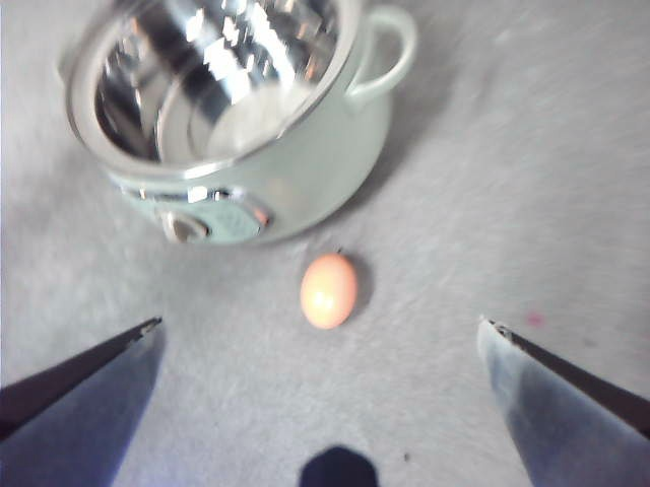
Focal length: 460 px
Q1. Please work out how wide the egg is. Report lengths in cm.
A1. 4 centimeters

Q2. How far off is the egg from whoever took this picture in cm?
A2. 34 centimeters

